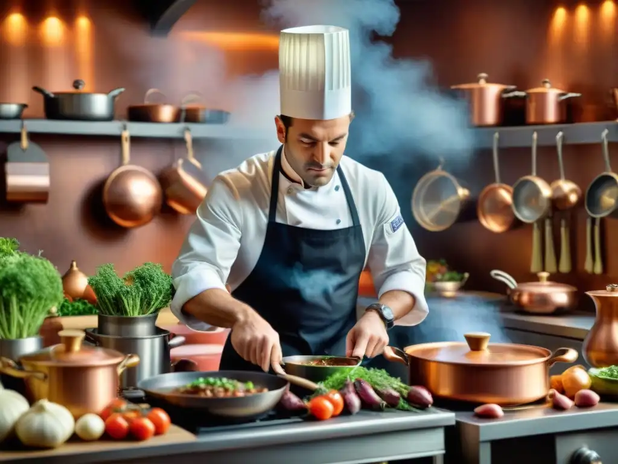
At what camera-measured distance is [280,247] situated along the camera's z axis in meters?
2.72

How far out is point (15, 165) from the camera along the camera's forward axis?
4.40m

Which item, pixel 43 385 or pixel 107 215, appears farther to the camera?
pixel 107 215

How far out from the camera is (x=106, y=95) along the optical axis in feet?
14.2

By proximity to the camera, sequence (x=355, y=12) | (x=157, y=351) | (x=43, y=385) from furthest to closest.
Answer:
(x=355, y=12) > (x=157, y=351) > (x=43, y=385)

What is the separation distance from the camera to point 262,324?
7.37 feet

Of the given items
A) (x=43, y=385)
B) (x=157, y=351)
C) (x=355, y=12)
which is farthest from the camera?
(x=355, y=12)

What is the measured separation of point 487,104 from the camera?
451cm

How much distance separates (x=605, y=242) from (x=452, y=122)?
3.37 feet

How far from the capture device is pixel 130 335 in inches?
92.8

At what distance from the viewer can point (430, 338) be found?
14.6ft

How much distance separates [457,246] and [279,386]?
3.29 meters

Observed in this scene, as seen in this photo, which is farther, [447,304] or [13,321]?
[447,304]

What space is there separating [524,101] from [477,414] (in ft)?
9.28

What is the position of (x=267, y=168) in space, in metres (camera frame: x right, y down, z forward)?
(-0.13, -0.19, 2.80)

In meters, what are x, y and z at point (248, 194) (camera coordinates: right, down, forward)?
(-0.18, -0.11, 2.74)

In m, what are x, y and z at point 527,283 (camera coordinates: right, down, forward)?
(1.01, 0.24, 4.17)

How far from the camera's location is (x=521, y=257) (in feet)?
15.4

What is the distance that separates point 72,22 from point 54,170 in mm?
763

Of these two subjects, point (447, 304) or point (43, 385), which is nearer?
point (43, 385)

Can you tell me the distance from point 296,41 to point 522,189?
7.37 feet

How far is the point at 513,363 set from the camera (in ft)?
6.70

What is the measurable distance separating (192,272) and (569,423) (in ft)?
3.50
